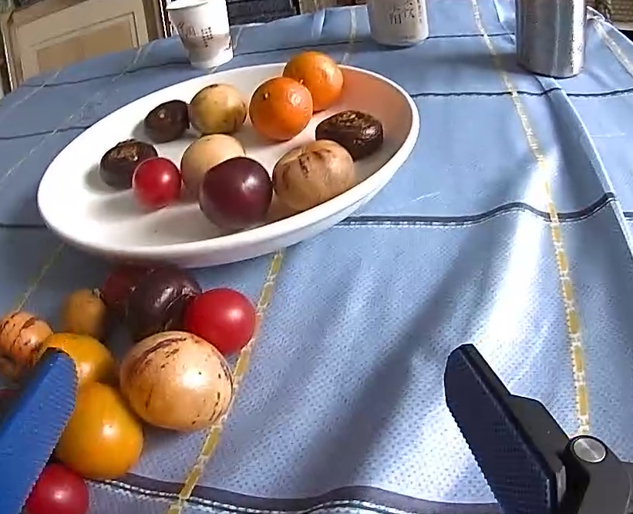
**distance from camera to the point at (295,48) in m?**
Maybe 0.525 m.

**distance from camera to the point at (166,140) in m?**
Maybe 0.363 m.

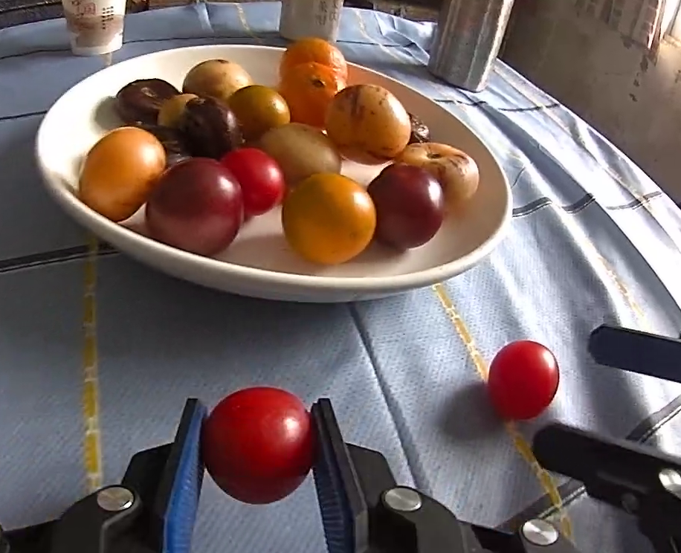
**distance from camera to the point at (261,290) in m?**
Maybe 0.152 m.

**distance from camera to the point at (576,516) in m?**
Maybe 0.147 m.

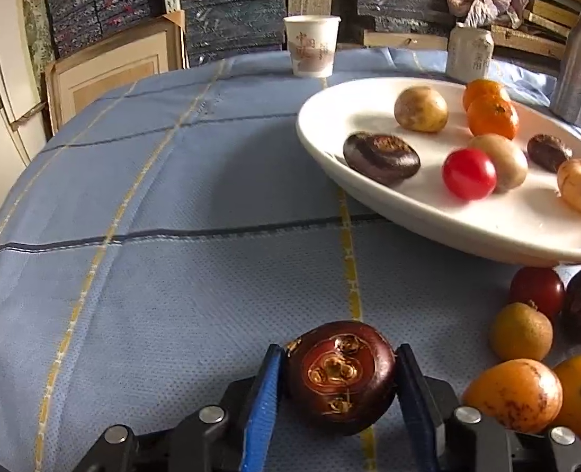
**distance from camera to the point at (298,92) in m?**
Maybe 0.359 m.

**distance from camera to the point at (440,220) in m?**
Maybe 0.119 m.

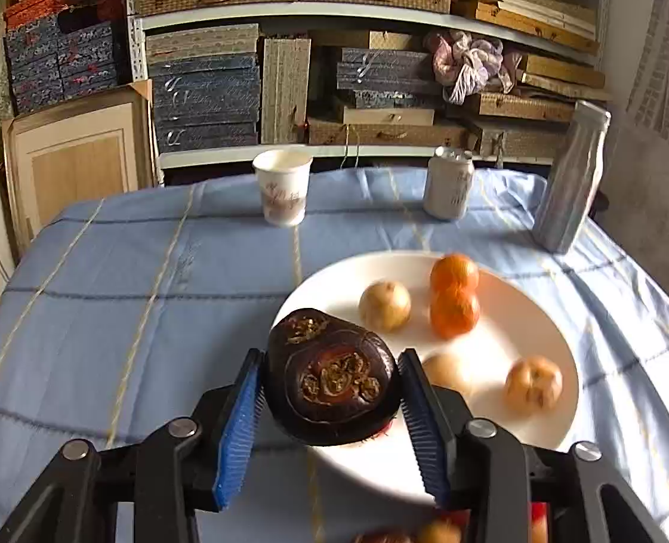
**distance from camera to the point at (147,72) in m?**
Maybe 1.020 m.

**distance from camera to the point at (33,342) in m?**
Maybe 0.280 m.

